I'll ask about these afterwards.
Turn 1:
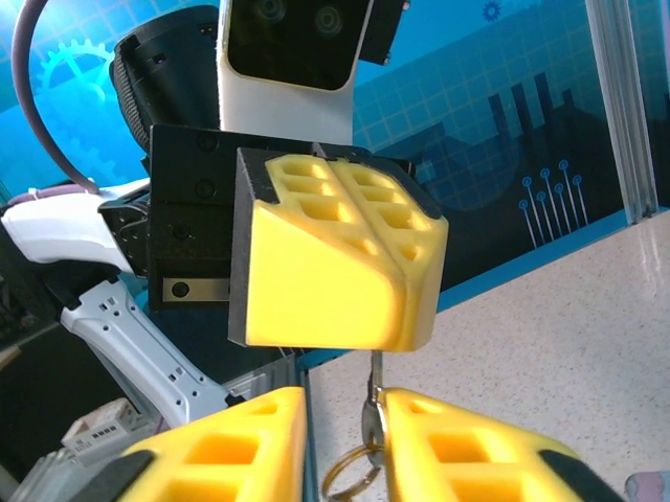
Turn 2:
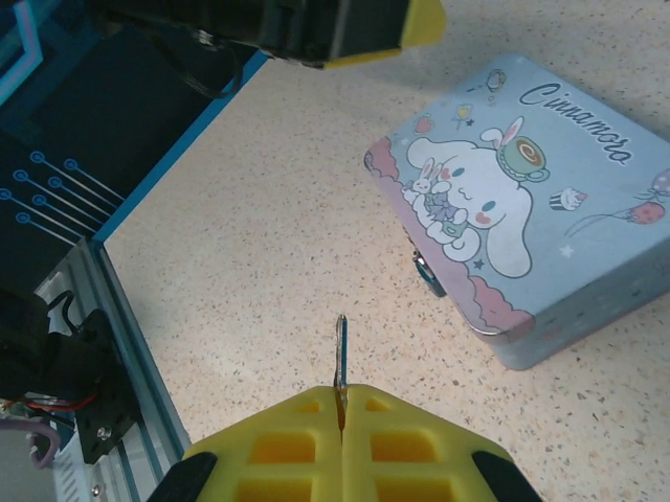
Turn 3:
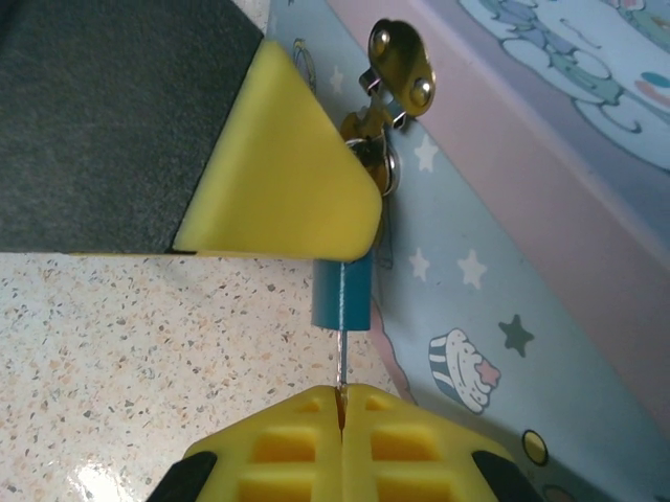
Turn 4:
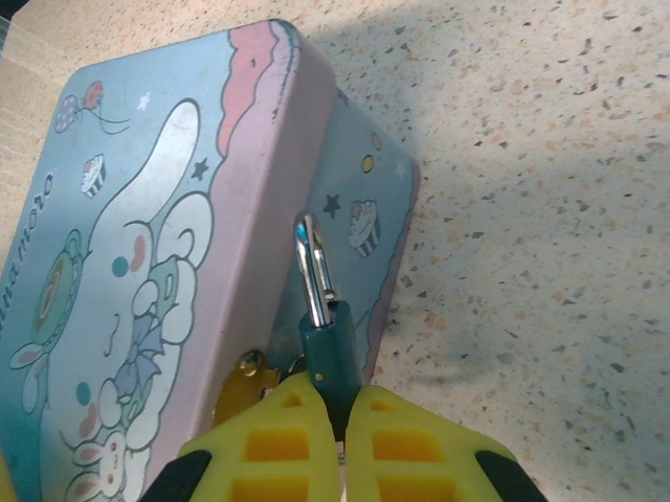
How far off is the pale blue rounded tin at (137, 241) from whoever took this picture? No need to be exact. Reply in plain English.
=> Somewhere near 106 mm.
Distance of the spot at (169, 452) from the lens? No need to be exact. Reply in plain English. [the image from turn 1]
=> It's about 64 mm away.
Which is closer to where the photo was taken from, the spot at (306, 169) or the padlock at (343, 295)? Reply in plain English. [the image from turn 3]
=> The spot at (306, 169) is in front.
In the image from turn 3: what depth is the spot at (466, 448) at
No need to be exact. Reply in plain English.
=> I'd say 64 mm.
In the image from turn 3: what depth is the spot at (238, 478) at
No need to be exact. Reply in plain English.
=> It's about 58 mm away.
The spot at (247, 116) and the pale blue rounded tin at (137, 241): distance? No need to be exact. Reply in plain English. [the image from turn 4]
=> Best guess: 45 mm.
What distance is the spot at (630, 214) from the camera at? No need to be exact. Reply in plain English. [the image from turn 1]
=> That's 787 mm.
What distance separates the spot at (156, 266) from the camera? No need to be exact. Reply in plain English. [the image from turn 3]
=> The depth is 197 mm.
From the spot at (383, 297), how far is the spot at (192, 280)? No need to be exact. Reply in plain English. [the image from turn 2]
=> approx 248 mm
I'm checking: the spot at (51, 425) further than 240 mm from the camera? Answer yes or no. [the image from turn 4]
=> no
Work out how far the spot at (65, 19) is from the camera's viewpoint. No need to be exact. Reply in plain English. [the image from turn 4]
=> I'd say 425 mm.
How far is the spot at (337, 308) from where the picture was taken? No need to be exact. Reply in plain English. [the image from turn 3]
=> Around 91 mm.
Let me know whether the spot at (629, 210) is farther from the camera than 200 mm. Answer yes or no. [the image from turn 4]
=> no
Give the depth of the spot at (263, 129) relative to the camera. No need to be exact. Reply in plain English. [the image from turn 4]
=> 88 mm from the camera.
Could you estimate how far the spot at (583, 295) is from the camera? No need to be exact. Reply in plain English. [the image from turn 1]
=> About 613 mm.
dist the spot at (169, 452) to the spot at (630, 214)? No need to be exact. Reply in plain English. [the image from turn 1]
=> Straight line: 945 mm.
